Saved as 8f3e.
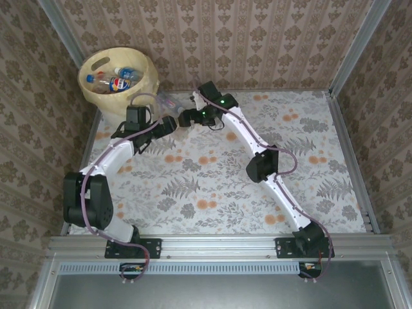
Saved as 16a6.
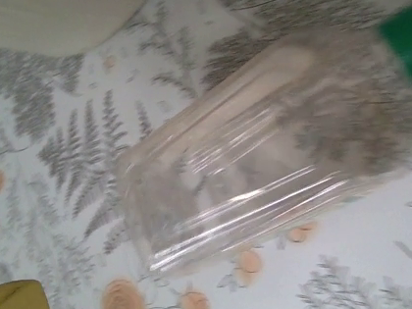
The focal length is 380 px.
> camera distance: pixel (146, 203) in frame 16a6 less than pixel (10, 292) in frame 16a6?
Nope.
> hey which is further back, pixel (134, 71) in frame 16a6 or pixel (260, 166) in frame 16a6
pixel (134, 71) in frame 16a6
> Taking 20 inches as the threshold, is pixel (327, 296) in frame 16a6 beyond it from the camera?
Nope.
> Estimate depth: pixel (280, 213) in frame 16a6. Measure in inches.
7.1
